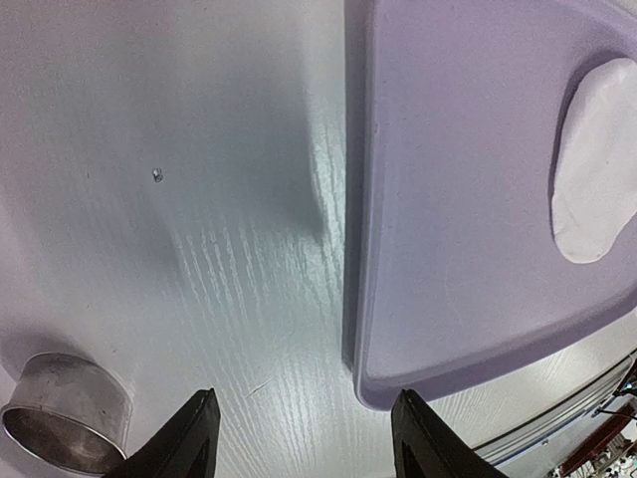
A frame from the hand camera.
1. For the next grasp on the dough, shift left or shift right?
right
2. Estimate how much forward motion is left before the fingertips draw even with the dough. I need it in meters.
about 0.077 meters
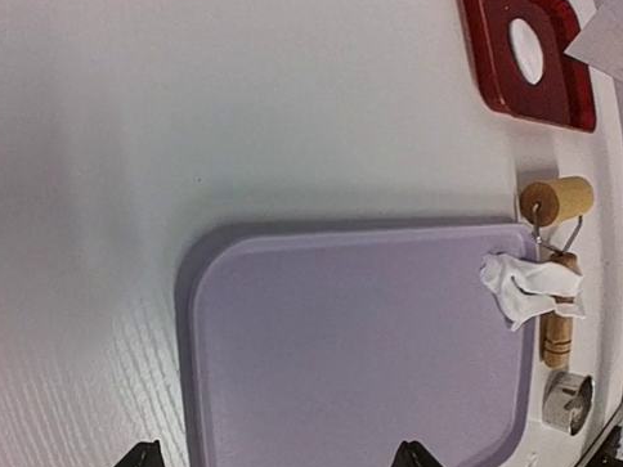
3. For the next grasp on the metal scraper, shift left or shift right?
right
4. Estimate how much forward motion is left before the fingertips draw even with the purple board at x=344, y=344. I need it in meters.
about 0.137 meters
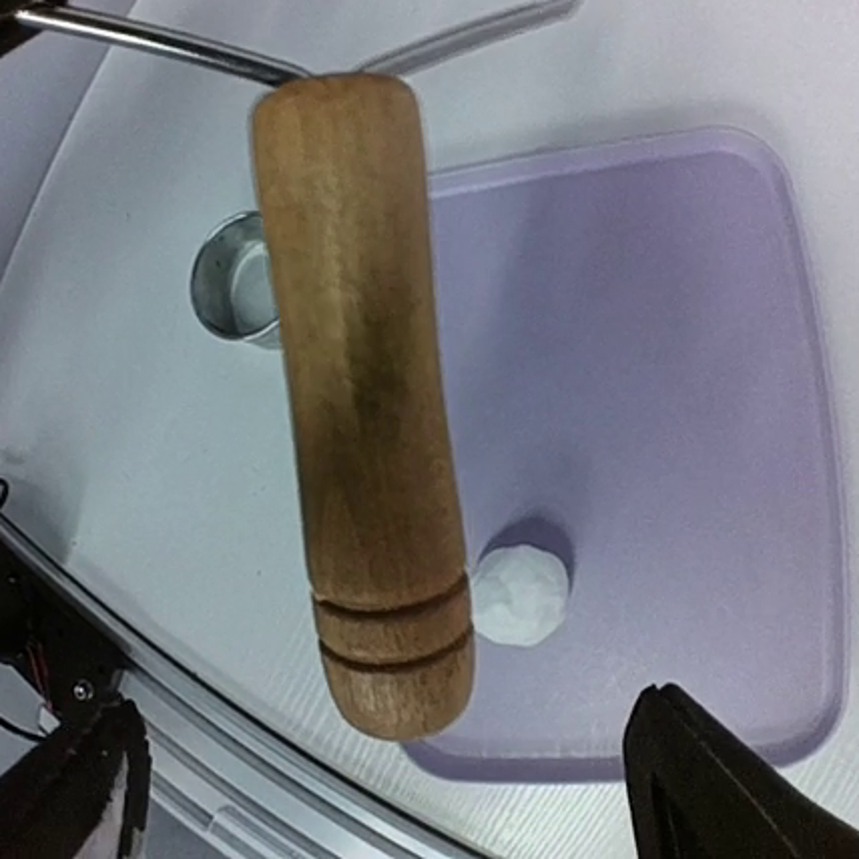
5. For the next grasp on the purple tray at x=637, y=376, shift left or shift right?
right
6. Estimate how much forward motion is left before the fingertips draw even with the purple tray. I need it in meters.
about 0.217 meters
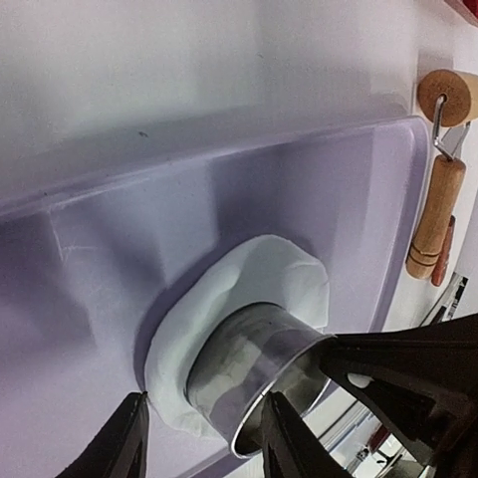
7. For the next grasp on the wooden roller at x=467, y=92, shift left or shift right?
right
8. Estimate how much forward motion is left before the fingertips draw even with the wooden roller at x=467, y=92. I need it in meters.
about 0.119 meters
